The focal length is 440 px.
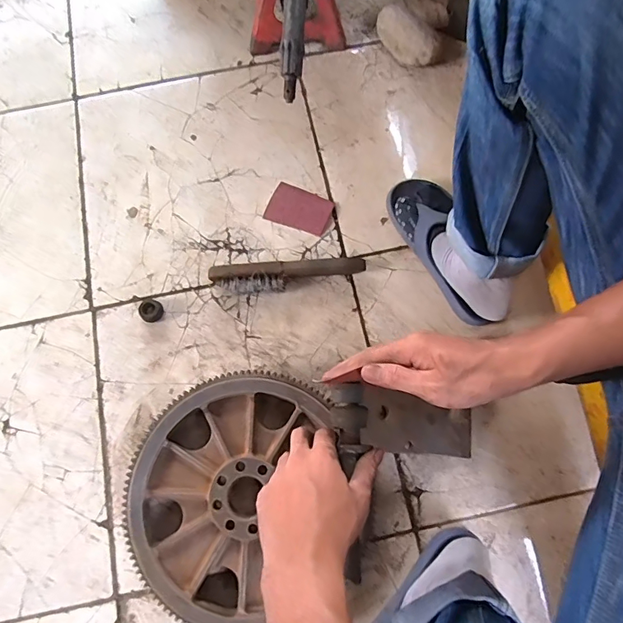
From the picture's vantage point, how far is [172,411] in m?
0.592

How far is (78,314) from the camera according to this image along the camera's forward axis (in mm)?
677

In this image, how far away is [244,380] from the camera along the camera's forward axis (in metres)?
0.605

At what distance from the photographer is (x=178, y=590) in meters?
0.540

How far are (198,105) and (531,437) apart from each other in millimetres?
755

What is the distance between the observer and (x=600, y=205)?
0.343 meters

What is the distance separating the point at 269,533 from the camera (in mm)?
314

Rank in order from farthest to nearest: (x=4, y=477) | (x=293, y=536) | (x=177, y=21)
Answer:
(x=177, y=21), (x=4, y=477), (x=293, y=536)

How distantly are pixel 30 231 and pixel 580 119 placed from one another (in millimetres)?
761

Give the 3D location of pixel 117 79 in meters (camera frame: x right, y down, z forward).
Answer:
(-0.347, -0.415, 0.789)

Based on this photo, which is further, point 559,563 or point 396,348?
point 559,563

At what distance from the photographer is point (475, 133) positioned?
40.4 cm

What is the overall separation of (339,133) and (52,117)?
497 millimetres

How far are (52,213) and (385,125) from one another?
0.573 metres

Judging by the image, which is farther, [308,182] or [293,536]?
[308,182]

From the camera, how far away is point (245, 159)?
74.7cm

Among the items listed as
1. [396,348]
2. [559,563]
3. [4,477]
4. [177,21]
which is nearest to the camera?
[396,348]

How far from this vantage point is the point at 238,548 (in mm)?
557

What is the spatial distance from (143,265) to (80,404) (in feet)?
0.745

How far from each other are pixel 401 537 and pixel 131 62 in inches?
35.38

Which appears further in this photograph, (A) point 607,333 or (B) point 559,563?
(B) point 559,563

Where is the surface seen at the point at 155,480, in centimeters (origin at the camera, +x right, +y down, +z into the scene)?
(-20.4, 22.1, 57.8)

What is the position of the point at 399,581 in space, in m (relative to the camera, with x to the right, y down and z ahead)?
(0.115, 0.354, 0.579)
